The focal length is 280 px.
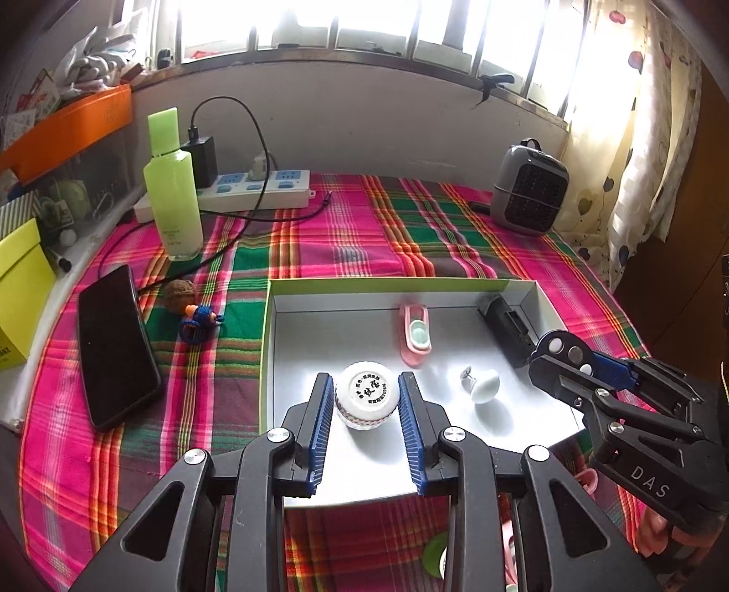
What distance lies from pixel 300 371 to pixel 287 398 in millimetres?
22

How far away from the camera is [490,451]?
0.069 m

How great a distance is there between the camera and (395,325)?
22.2 cm

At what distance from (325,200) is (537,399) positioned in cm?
32.7

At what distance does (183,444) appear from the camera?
13.5 centimetres

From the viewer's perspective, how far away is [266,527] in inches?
1.71

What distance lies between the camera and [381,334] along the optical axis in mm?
214

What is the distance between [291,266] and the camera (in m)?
0.253

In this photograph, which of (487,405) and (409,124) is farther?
(409,124)

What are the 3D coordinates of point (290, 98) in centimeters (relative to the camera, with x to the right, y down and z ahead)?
(-12.6, -36.2, 37.0)

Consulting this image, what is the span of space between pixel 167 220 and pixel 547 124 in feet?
2.466

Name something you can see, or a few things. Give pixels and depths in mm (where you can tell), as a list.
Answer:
- open box (319, 328): 210 mm
- shallow white tray (272, 348)

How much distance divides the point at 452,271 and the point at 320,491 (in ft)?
0.754

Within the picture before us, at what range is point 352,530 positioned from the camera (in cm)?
12.1

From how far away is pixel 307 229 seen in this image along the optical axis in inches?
11.62

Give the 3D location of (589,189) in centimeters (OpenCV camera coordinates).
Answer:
(54.7, -29.1, 47.0)

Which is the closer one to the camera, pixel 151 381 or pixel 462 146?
pixel 151 381
